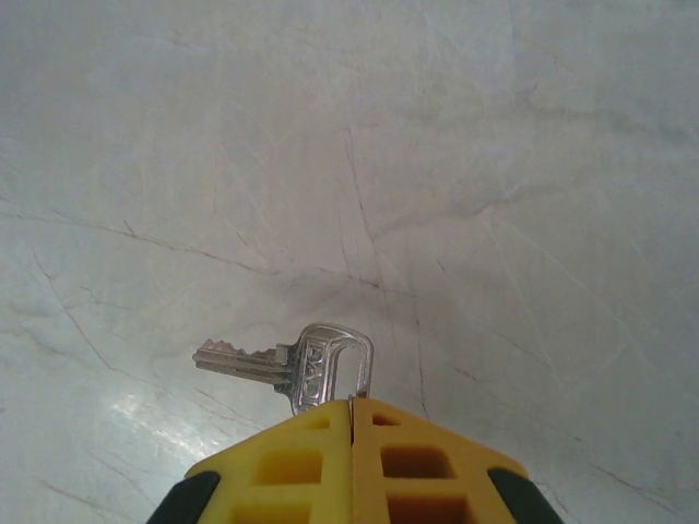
Question: How far off is the point at (401, 40) from whoever took this picture?
Options: 33.7 inches | 6.2 inches | 19.2 inches | 10.9 inches
Answer: 6.2 inches

Question: Give the depth of the point at (446, 372) relative to the camera.
Options: 5.6 inches | 2.8 inches
Answer: 5.6 inches

Question: How far does the camera sit from the point at (581, 157)?
Options: 25.2 inches | 5.6 inches | 11.9 inches
Answer: 5.6 inches

Question: How much distance separates the camera from the point at (355, 243)?
Options: 9.0 inches | 13.7 inches | 20.6 inches | 6.0 inches
Answer: 6.0 inches

Question: depth from camera for the point at (333, 158)
Options: 6.2 inches | 11.9 inches
Answer: 6.2 inches

